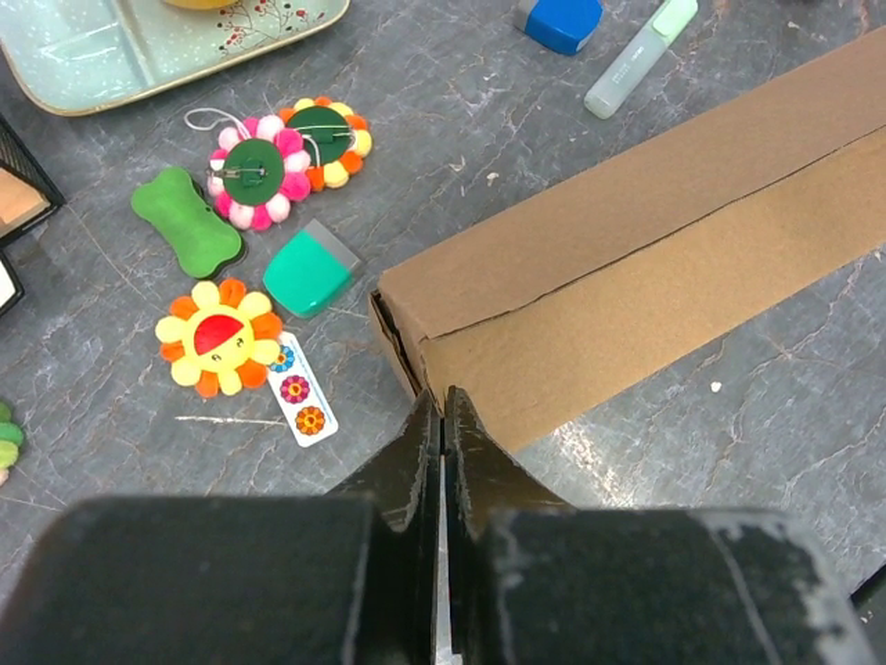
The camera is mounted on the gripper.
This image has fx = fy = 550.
After mirroring the image left-to-right, which would appear higher, the highlighter seen at (662, 28) or the small sticker strip seen at (306, 409)? -> The highlighter.
If a vertical line is drawn on the image halfway between the small sticker strip seen at (306, 409) and the highlighter seen at (662, 28), is the highlighter seen at (662, 28) to its right or left? -> Right.
